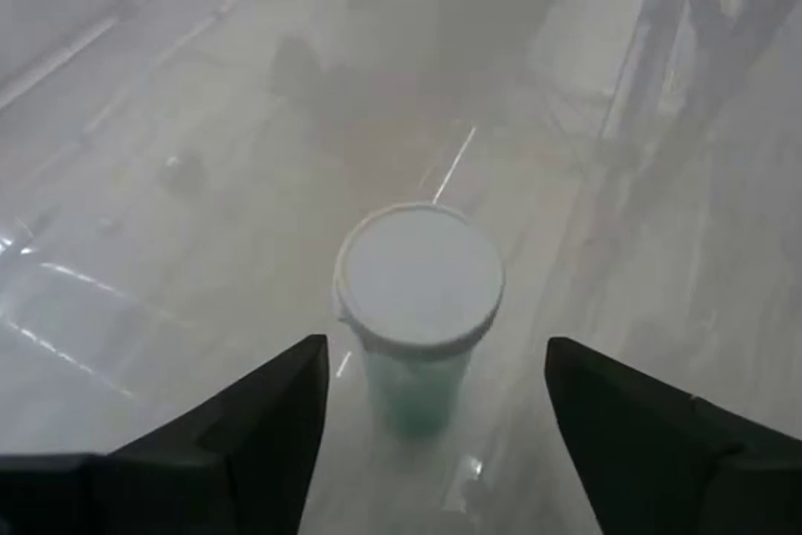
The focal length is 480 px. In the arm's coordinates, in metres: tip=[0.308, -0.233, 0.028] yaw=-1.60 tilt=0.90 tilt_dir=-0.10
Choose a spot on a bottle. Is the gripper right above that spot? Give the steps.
Bottle: pixel (416, 321)
Where the gripper would land: (440, 355)
Error right in the picture ≈ -0.010 m
Error up in the picture ≈ -0.009 m, after correcting for the viewing angle (in raw pixels, the point is above the landing spot)
Picture right, in the arm's axes = (cos(yaw), sin(yaw)) = (cos(-1.60), sin(-1.60)) = (-0.029, -1.000)
Picture up, in the arm's axes = (-sin(yaw), cos(yaw)) = (1.000, -0.029)
Move = error right × picture right + error up × picture up = -0.010 × (-0.029, -1.000) + (-0.009) × (1.000, -0.029) = (-0.009, 0.010) m
Goal = tip + move = (0.308, -0.233) + (-0.009, 0.010) = (0.299, -0.223) m
Distance to move = √((-0.009)² + 0.010²) = 0.013 m
Lined up (within 0.02 m)? 0.013 < 0.02, so yes
